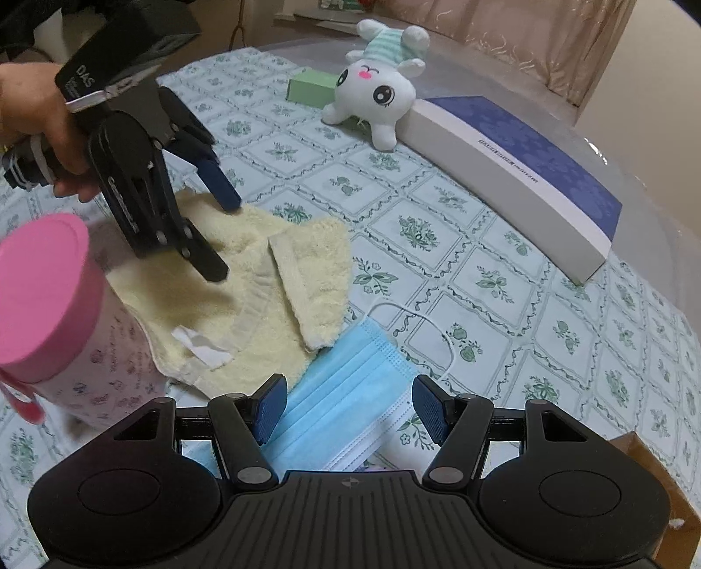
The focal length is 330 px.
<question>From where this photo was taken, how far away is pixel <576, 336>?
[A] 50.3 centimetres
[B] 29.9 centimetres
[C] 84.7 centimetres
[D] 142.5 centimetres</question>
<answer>[B]</answer>
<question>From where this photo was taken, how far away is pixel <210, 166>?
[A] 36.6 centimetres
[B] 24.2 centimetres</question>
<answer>[B]</answer>
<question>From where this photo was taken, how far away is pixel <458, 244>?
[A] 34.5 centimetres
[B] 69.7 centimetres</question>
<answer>[A]</answer>
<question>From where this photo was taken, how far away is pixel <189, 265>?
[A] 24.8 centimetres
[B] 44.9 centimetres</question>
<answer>[A]</answer>
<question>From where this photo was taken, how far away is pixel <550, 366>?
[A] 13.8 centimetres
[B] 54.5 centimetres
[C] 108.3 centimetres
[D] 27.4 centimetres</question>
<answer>[D]</answer>
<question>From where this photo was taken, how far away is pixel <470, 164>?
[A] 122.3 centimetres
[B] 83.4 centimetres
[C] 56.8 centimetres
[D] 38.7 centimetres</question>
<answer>[D]</answer>
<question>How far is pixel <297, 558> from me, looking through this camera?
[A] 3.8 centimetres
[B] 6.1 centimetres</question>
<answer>[A]</answer>
